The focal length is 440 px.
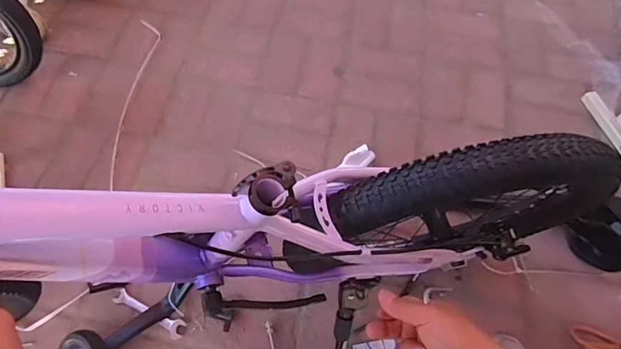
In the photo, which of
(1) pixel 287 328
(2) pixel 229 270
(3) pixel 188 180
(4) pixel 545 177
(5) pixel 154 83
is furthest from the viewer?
(5) pixel 154 83

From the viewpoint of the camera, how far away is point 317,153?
99.8 centimetres

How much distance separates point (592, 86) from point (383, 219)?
0.92m

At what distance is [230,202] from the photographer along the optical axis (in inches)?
16.89

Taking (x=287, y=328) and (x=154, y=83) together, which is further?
(x=154, y=83)

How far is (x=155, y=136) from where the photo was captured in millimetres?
969

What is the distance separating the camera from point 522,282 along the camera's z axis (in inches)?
35.90

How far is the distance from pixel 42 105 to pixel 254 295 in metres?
0.66

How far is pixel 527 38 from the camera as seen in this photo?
4.033 ft

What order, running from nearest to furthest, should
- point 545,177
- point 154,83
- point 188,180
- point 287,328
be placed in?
point 545,177
point 287,328
point 188,180
point 154,83

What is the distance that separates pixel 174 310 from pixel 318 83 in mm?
619

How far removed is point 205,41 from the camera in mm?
1096

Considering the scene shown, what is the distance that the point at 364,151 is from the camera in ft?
3.21

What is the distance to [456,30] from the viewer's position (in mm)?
1216

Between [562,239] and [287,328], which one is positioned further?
[562,239]

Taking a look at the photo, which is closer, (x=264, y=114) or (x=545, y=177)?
(x=545, y=177)

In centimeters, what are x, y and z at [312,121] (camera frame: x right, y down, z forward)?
(0.2, -12.7, 105.0)

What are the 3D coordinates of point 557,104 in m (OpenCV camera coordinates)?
(0.577, -0.170, 1.127)

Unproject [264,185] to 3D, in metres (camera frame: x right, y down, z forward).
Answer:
(-0.046, 0.010, 0.419)

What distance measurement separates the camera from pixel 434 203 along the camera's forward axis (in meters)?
0.49

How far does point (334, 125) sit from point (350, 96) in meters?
0.10

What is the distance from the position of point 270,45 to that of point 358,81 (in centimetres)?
24.2

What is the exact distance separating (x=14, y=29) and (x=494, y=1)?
1.21 metres
